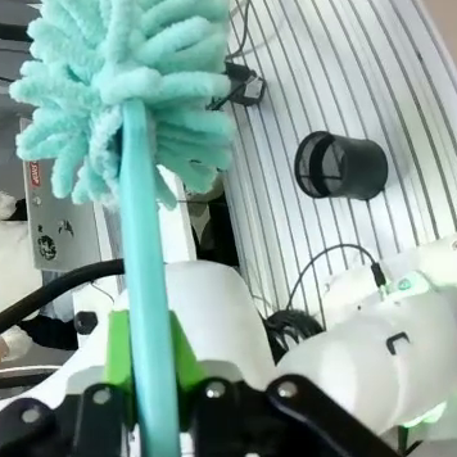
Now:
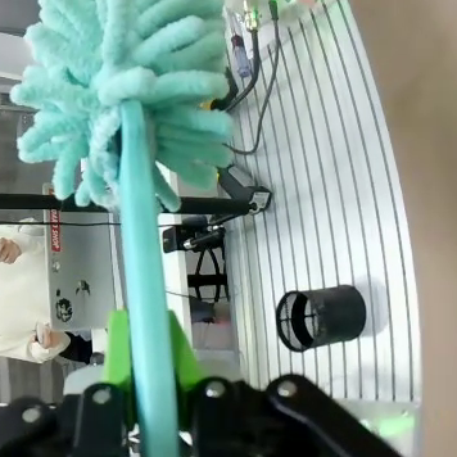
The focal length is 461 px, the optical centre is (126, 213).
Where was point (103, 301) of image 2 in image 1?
[87, 244]
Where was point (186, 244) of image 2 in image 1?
hidden
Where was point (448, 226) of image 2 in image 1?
out of view
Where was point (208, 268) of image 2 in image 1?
hidden
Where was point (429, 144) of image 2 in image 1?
out of view
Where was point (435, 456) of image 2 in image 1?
out of view
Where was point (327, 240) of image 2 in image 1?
[330, 106]
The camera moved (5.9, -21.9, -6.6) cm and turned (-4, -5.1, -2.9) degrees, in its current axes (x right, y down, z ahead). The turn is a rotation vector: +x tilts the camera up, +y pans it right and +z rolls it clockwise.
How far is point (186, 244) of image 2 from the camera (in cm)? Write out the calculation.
In image 1: hidden, so can't triangulate
Estimated depth ≈ 82.7 cm
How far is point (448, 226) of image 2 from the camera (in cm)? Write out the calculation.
In image 1: out of view, so can't triangulate
Estimated depth ≈ 31.7 cm
